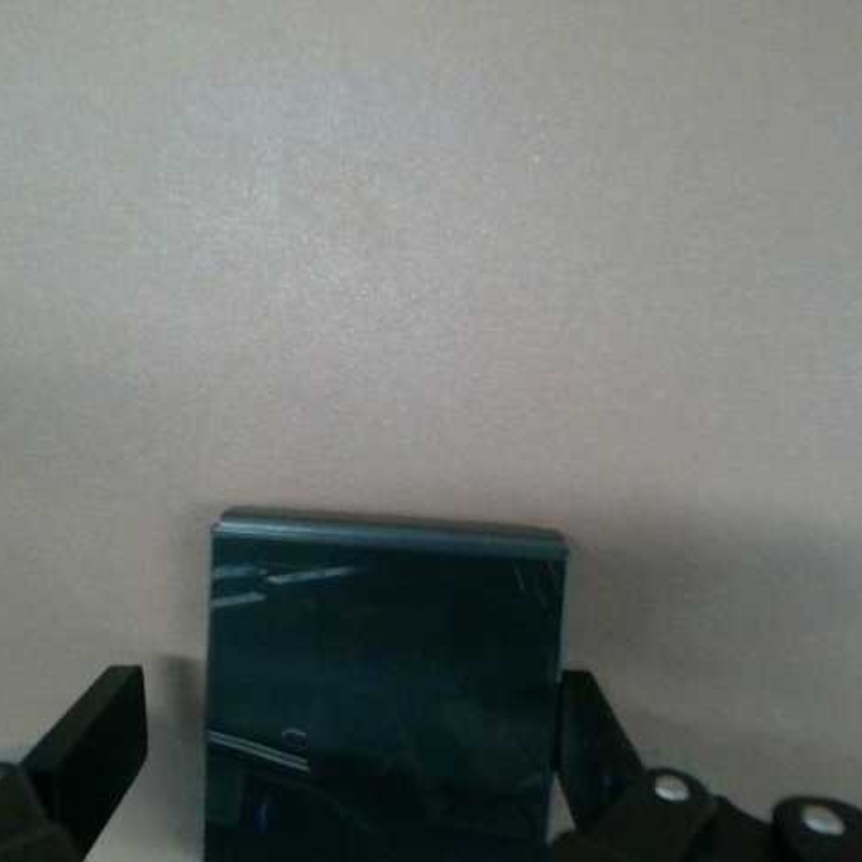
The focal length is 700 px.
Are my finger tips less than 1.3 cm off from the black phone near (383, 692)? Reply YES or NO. NO
